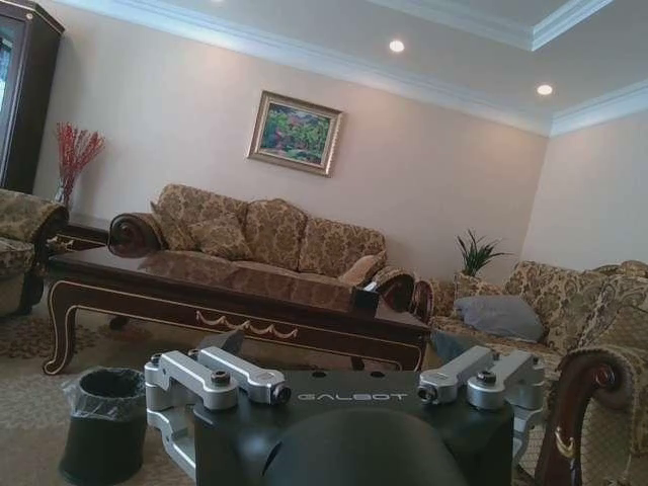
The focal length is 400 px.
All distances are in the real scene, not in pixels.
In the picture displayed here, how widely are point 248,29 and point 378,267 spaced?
2.48m

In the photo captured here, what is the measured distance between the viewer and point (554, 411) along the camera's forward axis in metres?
1.52

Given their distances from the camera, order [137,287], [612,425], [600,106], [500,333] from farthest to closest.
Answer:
1. [600,106]
2. [500,333]
3. [137,287]
4. [612,425]

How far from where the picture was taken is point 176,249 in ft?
9.70

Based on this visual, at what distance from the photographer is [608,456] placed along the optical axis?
4.589 ft

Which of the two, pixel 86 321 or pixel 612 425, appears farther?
pixel 86 321

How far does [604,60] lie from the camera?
2973mm

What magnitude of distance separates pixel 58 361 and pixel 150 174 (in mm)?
2325

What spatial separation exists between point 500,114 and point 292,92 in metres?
2.15

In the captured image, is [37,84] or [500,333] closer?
[500,333]

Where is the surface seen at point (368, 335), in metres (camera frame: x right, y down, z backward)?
(0.229, 0.420, -1.853)

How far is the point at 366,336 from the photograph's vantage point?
6.078ft

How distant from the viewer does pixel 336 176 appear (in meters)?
3.88

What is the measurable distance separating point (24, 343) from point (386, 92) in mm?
3494

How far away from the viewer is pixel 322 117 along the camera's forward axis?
12.516ft

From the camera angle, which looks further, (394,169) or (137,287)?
(394,169)

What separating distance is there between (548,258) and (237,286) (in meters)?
3.18

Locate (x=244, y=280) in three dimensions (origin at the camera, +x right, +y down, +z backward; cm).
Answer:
(-38.3, 18.2, -205.0)

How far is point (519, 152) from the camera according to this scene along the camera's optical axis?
4.12 meters

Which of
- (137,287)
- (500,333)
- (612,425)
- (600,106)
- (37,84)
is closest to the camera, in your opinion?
(612,425)

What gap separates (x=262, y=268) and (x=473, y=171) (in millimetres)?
2394

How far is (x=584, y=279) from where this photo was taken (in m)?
2.36

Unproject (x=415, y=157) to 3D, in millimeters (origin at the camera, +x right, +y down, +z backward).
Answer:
(968, -884, -3972)
